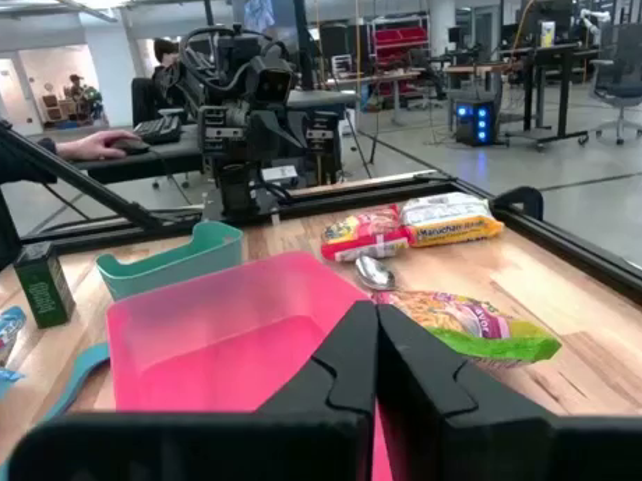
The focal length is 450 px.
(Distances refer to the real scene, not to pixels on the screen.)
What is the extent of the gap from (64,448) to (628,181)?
13.594ft

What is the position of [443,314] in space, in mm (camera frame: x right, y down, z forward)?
(82, 50, 304)

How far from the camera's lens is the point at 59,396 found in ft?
1.27

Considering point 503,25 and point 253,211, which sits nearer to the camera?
point 253,211

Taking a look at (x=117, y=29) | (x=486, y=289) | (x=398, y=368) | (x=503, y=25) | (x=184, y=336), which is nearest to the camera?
(x=398, y=368)

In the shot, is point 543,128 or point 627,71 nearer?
point 627,71

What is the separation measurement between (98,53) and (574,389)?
4.82 m

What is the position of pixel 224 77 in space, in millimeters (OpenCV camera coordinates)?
(-125, -211, 593)

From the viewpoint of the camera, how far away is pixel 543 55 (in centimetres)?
416.4

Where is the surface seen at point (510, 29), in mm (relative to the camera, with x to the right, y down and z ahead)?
(1913, -2129, 4540)

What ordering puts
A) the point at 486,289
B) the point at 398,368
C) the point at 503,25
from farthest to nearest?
1. the point at 503,25
2. the point at 486,289
3. the point at 398,368

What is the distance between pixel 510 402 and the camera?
0.195 ft

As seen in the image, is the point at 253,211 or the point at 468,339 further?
the point at 253,211

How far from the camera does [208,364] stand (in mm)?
407

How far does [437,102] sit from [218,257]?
217.40 inches

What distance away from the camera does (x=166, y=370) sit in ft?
1.33

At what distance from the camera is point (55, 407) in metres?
0.37

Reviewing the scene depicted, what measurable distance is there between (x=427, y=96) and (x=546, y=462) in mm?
5762

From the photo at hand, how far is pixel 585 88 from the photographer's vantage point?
5.32 metres

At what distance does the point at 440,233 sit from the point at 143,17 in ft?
14.78

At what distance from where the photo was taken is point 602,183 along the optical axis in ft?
11.28

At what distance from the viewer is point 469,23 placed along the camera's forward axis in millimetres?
4734

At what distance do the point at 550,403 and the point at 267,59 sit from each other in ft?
1.56
